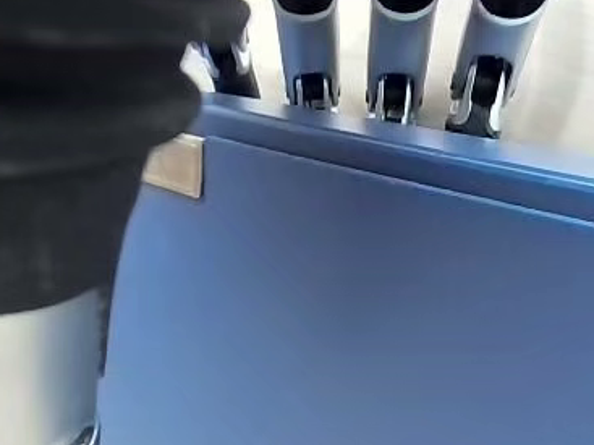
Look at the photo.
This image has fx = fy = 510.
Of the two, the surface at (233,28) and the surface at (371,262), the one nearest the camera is the surface at (233,28).
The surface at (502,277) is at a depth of 10.4 centimeters.
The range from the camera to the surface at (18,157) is 5.9 centimeters.
